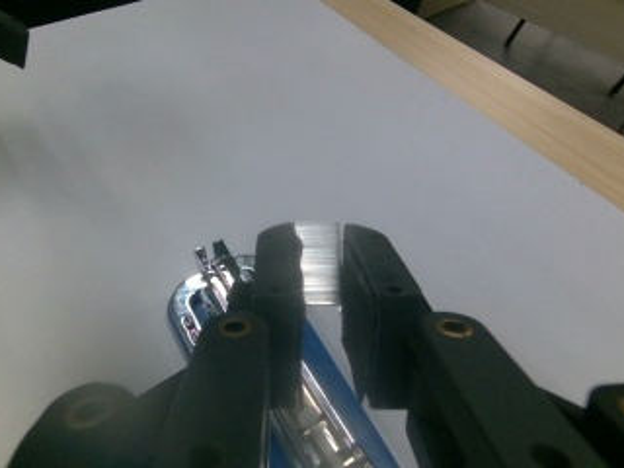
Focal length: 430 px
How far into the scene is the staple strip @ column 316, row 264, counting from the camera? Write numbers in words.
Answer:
one hundred three millimetres
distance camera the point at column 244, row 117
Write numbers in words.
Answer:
three hundred seven millimetres
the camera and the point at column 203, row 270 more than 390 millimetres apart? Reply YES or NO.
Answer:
NO
